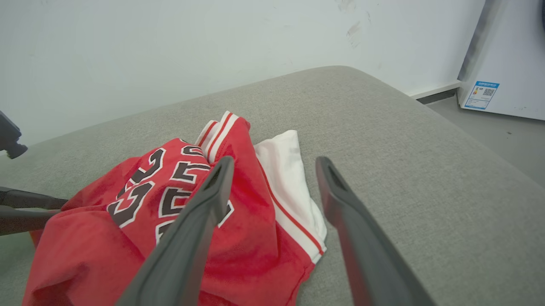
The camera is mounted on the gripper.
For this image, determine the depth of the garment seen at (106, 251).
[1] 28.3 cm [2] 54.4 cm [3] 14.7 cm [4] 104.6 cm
3
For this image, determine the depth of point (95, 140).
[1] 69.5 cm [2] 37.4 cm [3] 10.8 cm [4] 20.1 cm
2
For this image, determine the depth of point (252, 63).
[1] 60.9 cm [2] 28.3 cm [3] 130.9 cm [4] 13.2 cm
1
